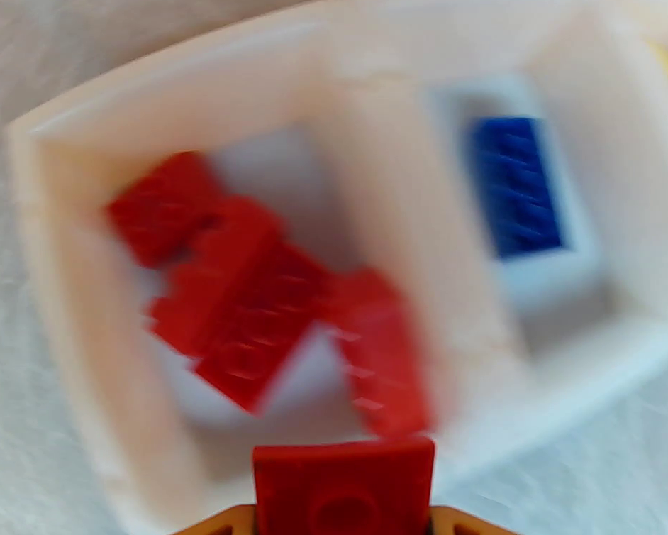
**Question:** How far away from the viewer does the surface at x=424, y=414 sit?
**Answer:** From the lens, the surface at x=424, y=414 is about 0.17 metres away.

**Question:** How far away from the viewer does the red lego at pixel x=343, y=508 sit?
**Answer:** From the lens, the red lego at pixel x=343, y=508 is about 0.07 metres away.

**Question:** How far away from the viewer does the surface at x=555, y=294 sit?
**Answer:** From the lens, the surface at x=555, y=294 is about 0.21 metres away.

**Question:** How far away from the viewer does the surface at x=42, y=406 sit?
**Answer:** From the lens, the surface at x=42, y=406 is about 0.19 metres away.

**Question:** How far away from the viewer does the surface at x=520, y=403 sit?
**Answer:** From the lens, the surface at x=520, y=403 is about 0.13 metres away.

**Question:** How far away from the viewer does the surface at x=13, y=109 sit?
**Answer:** From the lens, the surface at x=13, y=109 is about 0.21 metres away.

